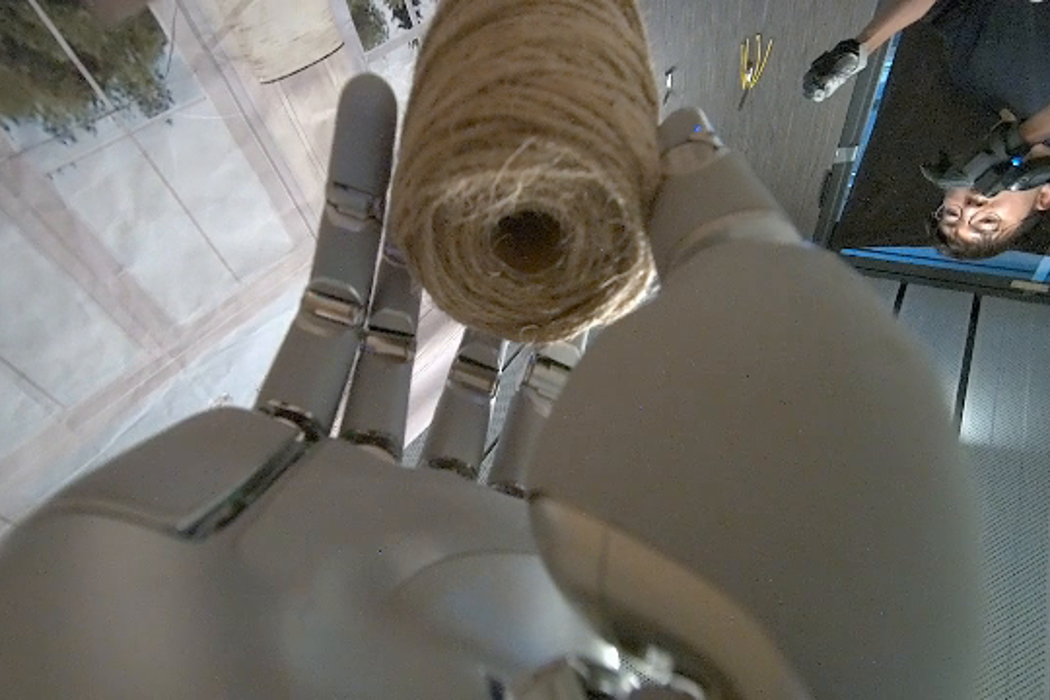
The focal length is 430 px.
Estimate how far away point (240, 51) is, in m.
0.43
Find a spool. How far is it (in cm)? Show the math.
Pixel: (524, 158)
Endpoints: (397, 171), (658, 171)
Apparent span = 658 - 397 = 261 px
Physical span: about 5.4 cm
Depth = focal length * physical span / apparent span = 430 * 5.4 / 261 = 8.9 cm
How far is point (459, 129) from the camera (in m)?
0.08
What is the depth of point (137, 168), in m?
0.40
